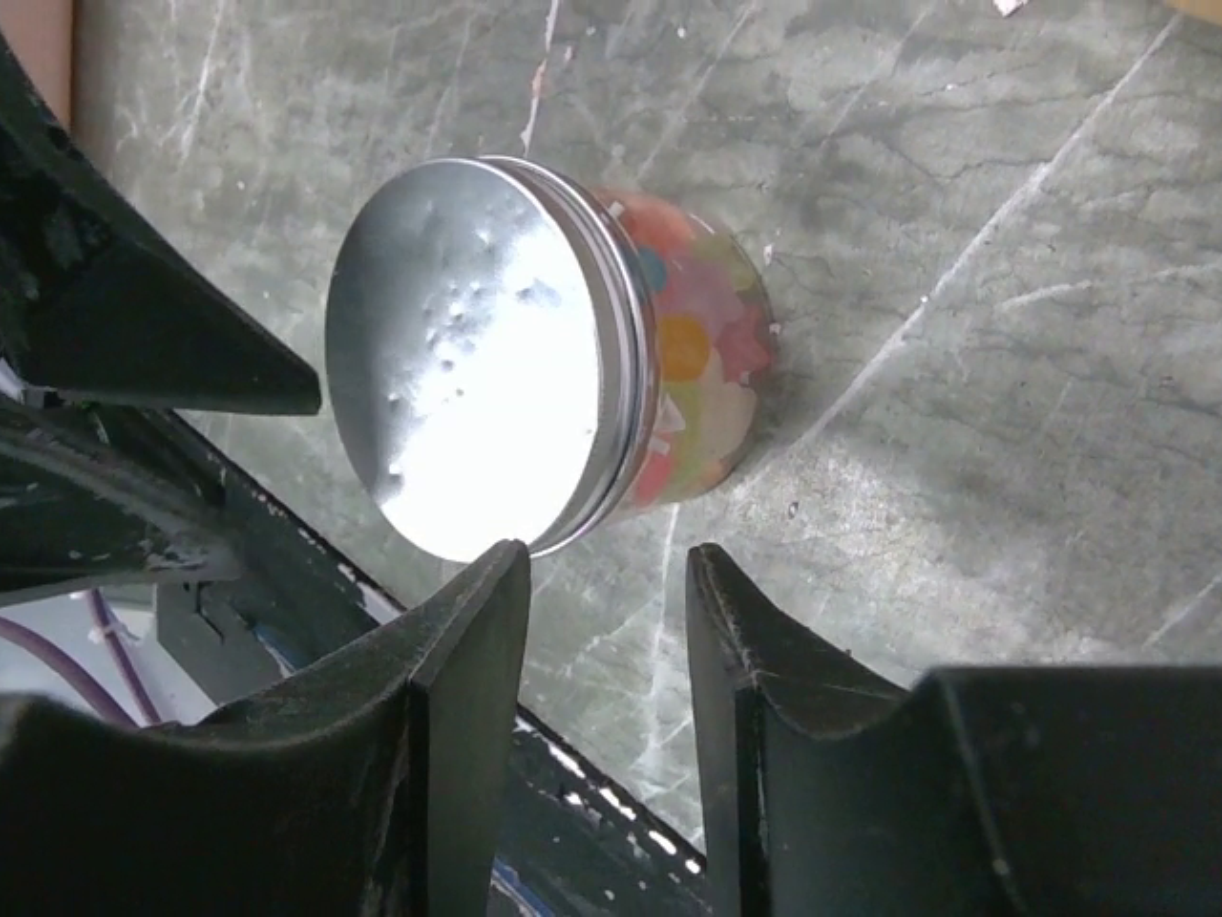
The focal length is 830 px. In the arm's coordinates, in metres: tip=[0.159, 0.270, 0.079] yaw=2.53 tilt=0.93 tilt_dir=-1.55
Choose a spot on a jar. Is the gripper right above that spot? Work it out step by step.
Jar: pixel (554, 333)
Spot straight below the gripper: (790, 496)
Gap right in the image ~ -0.012 m
Gap up in the image ~ 0.040 m
Image right, in the arm's axes = (cos(yaw), sin(yaw)) = (cos(2.53), sin(2.53)) = (-0.819, 0.574)
Image up, in the arm's axes = (-sin(yaw), cos(yaw)) = (-0.574, -0.819)
Move = gap right * image right + gap up * image up = -0.012 * (-0.819, 0.574) + 0.040 * (-0.574, -0.819) = (-0.013, -0.040) m
Target = tip + move = (0.159, 0.270) + (-0.013, -0.040) = (0.146, 0.230) m
Length of the move = sqrt((-0.013)**2 + (-0.040)**2) = 0.042 m
Lined up (within 0.02 m)? 0.042 >= 0.02, so no
